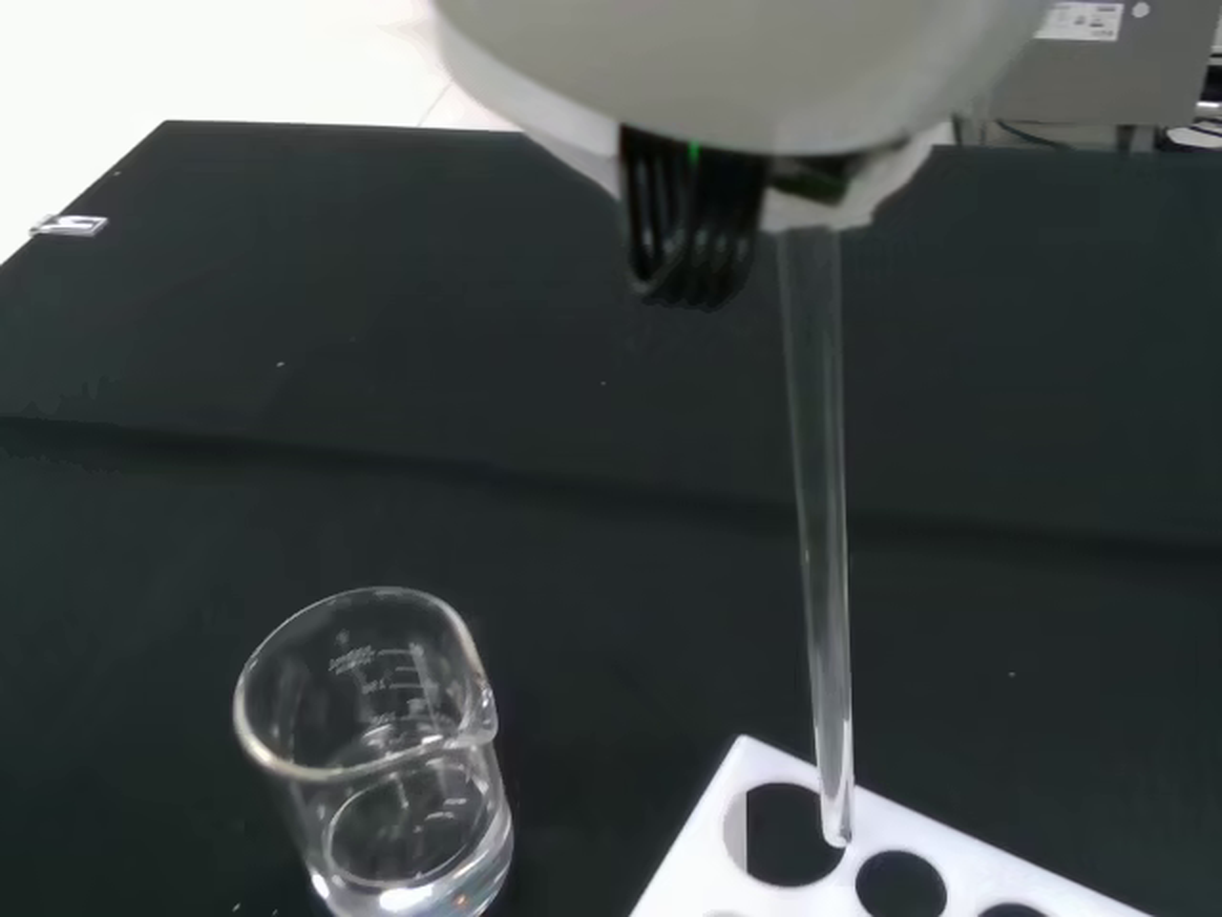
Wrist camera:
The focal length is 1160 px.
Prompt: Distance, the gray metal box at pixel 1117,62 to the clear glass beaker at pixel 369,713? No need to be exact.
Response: 2029 millimetres

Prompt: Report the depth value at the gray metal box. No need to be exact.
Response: 2012 millimetres

